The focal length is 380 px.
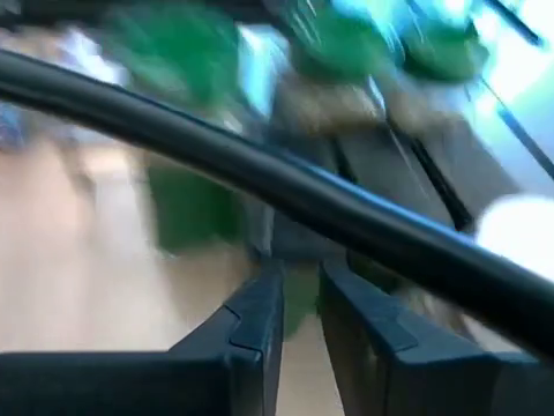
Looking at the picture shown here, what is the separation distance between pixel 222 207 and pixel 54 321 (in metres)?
0.132

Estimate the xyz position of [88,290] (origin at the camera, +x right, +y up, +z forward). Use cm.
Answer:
(-11.3, -5.0, 22.1)

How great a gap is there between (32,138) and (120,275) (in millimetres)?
140

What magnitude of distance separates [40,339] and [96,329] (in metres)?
0.028

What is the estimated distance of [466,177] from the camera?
0.144 metres

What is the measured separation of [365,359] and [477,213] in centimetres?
8.8

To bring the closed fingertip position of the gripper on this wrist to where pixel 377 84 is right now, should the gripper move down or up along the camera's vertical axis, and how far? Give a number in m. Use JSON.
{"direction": "up", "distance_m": 0.069}

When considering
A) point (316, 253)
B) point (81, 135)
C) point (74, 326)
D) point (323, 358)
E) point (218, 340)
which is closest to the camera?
point (218, 340)

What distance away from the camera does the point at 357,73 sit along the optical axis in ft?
0.486

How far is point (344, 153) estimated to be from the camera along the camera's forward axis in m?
0.146

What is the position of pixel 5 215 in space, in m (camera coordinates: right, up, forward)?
(-0.179, -0.005, 0.240)

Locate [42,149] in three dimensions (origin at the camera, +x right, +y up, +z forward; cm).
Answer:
(-17.7, 4.4, 27.7)

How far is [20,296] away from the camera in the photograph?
21.2 centimetres

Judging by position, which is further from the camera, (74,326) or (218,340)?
(74,326)

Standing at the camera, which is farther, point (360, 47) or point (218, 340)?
point (360, 47)

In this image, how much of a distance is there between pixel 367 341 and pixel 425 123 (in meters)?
0.115

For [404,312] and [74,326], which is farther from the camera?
[74,326]

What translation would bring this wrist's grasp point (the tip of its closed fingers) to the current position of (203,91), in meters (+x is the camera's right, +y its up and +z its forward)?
(-0.036, 0.063, 0.032)

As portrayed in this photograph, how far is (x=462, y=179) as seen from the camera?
143mm

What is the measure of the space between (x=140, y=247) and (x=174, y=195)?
10.9 centimetres

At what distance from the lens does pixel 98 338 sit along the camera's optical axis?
20.6cm

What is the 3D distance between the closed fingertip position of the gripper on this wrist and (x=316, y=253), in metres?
0.013

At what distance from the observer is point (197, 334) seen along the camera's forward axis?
0.064m

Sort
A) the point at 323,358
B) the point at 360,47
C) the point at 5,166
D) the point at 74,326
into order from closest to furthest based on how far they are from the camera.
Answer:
1. the point at 360,47
2. the point at 323,358
3. the point at 74,326
4. the point at 5,166

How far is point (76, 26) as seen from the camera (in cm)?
35.4

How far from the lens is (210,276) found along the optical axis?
0.196 m

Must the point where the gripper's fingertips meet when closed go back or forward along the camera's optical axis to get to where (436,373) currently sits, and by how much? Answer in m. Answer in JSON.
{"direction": "back", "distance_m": 0.063}
